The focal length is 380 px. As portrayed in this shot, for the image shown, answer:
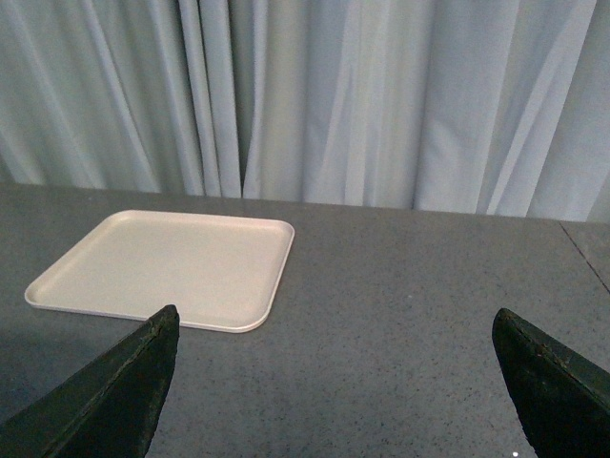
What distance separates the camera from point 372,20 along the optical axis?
478 mm

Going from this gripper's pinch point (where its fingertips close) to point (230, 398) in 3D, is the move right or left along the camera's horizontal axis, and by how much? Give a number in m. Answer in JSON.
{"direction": "left", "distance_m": 0.076}

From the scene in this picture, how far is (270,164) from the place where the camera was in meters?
0.645

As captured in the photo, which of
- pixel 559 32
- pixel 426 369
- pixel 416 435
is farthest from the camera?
pixel 559 32

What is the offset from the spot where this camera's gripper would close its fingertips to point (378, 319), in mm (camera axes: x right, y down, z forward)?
(73, 72, 319)

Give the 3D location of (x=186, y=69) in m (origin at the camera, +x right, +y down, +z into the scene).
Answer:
(-0.178, -0.247, 0.566)

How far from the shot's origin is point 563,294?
1.470 ft

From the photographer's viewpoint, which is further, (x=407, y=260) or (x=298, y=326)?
(x=407, y=260)

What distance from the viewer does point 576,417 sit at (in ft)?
0.235

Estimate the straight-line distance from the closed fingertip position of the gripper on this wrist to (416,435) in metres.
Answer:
0.267

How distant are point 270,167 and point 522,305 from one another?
0.424 meters

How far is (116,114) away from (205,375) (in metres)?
0.471

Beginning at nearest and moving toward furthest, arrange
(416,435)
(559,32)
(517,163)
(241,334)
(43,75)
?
(416,435) → (241,334) → (559,32) → (517,163) → (43,75)

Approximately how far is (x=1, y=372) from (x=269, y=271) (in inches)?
11.54

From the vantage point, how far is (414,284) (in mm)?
466

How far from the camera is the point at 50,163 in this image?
0.725 m

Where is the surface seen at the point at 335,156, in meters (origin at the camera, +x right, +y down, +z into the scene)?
(0.046, -0.118, 0.586)

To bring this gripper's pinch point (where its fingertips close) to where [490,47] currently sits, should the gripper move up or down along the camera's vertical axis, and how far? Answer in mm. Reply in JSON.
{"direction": "up", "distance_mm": 245}

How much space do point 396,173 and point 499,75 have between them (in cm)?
20.3

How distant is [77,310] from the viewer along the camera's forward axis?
0.433 meters

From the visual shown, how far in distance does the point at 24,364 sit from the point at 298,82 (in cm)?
47.9

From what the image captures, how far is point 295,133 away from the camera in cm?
60.2

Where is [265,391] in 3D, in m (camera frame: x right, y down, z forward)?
(-0.036, 0.144, 0.346)

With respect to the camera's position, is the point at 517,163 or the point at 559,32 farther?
the point at 517,163

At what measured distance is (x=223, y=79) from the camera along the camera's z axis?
0.554 meters

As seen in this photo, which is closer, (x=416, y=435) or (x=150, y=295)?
(x=416, y=435)

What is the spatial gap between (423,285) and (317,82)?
310 mm
